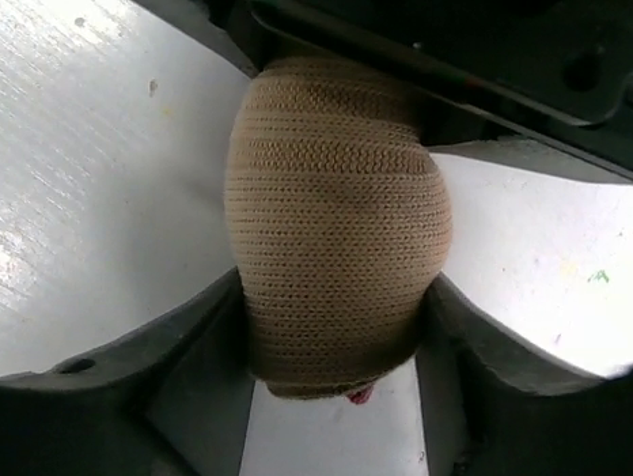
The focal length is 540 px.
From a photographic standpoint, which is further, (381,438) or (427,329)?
(381,438)

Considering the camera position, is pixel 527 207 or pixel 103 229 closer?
pixel 103 229

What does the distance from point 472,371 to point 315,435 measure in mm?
102

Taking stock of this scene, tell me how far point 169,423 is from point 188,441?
0.033 feet

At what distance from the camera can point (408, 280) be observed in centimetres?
11.1

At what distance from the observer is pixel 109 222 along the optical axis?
0.139 meters

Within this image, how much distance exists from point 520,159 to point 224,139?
0.269ft

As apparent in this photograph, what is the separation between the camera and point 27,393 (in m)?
0.046

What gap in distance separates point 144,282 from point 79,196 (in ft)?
0.089

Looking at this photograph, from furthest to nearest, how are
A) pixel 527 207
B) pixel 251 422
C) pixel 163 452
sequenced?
pixel 527 207 → pixel 251 422 → pixel 163 452

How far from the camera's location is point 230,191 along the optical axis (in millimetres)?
113

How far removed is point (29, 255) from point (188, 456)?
0.076 m

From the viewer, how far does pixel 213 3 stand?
7.3 cm

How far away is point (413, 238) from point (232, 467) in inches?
2.39

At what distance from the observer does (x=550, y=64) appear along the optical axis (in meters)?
0.047

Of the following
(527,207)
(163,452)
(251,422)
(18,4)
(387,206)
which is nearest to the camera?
(163,452)

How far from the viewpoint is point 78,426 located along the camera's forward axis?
54 millimetres

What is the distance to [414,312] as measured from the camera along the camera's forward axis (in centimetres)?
11.5

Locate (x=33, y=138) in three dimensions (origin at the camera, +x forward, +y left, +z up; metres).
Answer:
(0.132, 0.068, 0.024)

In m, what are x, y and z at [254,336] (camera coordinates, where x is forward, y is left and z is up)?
(0.116, 0.013, -0.021)

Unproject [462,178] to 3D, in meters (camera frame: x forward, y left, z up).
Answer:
(0.170, -0.047, 0.019)

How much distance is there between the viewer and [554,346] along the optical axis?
0.623ft
